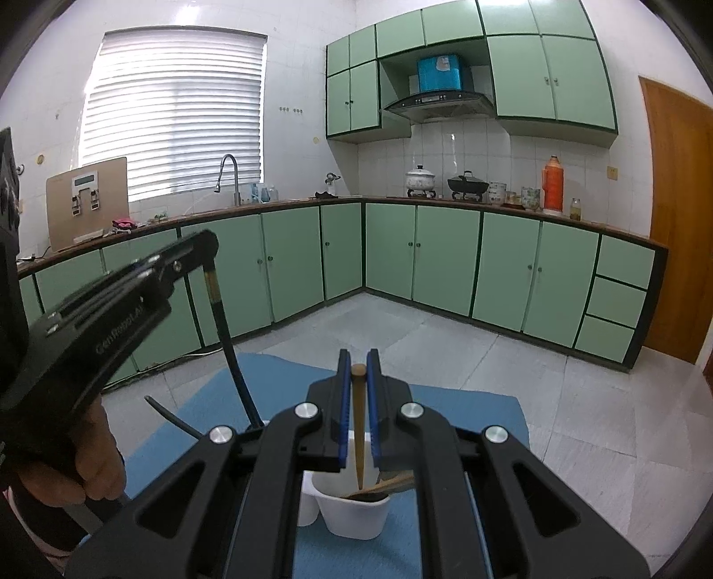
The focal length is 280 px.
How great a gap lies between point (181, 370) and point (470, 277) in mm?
1813

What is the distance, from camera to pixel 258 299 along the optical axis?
157.0 centimetres

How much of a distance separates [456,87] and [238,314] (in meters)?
2.122

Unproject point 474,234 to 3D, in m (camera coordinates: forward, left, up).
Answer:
(1.529, -0.703, 0.347)

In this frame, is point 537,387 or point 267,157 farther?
point 267,157

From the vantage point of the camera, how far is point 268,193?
1946mm

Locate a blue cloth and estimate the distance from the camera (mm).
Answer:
[464, 405], 417 mm

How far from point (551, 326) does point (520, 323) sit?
0.676ft

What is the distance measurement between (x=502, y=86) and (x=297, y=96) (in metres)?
1.662

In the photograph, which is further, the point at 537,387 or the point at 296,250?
the point at 296,250

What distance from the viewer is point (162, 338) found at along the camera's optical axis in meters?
1.187

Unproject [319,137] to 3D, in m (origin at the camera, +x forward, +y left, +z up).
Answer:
(2.197, 0.352, 1.412)

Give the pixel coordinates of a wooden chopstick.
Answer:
(359, 427)

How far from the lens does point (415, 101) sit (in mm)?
1557

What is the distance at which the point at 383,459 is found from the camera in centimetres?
6.6

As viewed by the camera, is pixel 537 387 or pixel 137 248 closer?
pixel 137 248

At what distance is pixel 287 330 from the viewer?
171.4 cm

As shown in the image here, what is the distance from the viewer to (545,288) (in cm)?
130.0

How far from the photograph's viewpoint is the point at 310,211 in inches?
67.43
